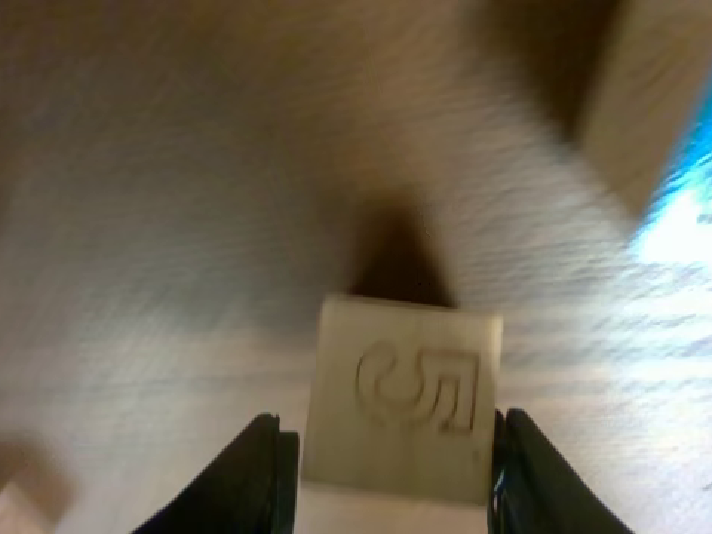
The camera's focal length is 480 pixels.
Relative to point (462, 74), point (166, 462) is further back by 0.063m.
